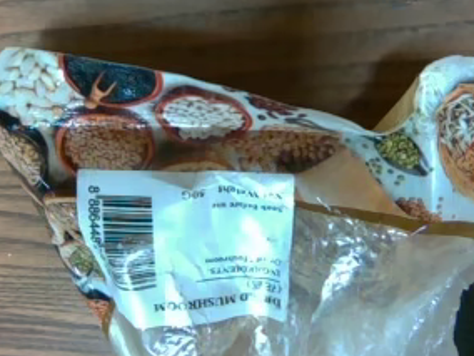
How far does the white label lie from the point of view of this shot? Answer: 12.2 cm
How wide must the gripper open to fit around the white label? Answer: 4.6 cm
